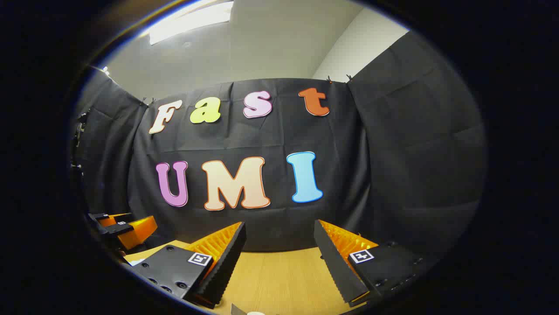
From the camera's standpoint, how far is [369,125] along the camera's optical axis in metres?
0.801

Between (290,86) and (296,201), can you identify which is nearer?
(296,201)

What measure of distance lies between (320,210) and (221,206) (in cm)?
56.3

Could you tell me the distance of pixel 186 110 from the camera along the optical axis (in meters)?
0.799

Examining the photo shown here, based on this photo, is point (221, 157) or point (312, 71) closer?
point (221, 157)

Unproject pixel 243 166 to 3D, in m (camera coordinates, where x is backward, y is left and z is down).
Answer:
(-0.759, 0.200, 0.030)

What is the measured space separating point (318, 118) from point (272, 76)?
6.000 feet

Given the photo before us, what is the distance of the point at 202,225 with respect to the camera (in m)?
0.643

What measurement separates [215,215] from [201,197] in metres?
0.148

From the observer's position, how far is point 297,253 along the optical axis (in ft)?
2.072

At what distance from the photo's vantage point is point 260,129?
2.704 ft

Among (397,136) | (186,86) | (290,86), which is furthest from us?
(186,86)

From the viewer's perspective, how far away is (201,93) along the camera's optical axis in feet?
2.793

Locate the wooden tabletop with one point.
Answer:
[279, 280]

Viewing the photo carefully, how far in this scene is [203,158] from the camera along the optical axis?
731 millimetres

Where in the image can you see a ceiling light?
[192,19]

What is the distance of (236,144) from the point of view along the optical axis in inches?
30.83

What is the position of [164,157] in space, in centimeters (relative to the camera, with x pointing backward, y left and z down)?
(-69.7, 77.4, -3.1)

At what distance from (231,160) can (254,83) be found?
68.7 cm
